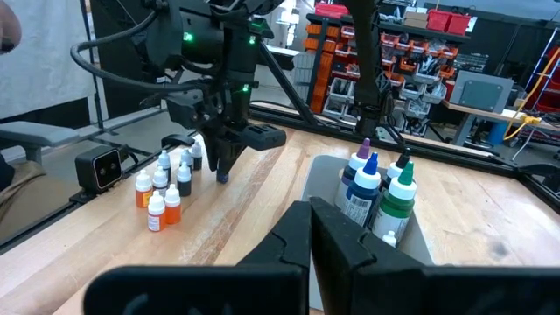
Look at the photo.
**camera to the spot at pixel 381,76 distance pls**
Around 63.1cm.

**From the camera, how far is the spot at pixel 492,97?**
I'd estimate 191.5cm.

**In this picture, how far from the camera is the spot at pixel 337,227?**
Roughly 7.8cm from the viewpoint.

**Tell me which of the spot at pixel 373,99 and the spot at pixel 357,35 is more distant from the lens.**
The spot at pixel 373,99 sits farther back.

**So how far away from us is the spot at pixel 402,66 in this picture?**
It's 206.4cm away.

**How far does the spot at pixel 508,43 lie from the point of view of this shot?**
Around 332.7cm.

